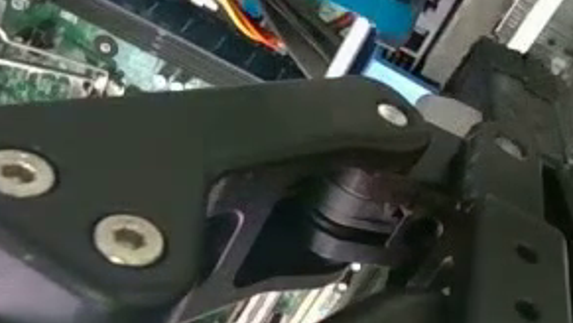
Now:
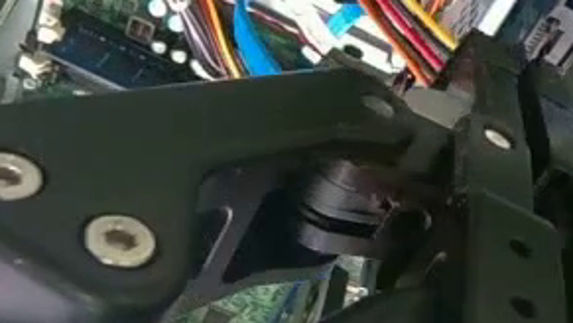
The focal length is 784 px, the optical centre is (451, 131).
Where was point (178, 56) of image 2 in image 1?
out of view
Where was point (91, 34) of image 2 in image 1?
out of view
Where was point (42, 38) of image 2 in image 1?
out of view
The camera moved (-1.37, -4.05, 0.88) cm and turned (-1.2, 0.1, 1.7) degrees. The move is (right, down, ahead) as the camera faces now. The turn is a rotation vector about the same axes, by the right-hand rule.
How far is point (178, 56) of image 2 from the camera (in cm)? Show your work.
Match in image 1: out of view, so can't triangulate
Depth by eye ≈ 33.5 cm
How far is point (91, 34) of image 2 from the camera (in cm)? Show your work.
Match in image 1: out of view, so can't triangulate
Depth by eye ≈ 33.5 cm
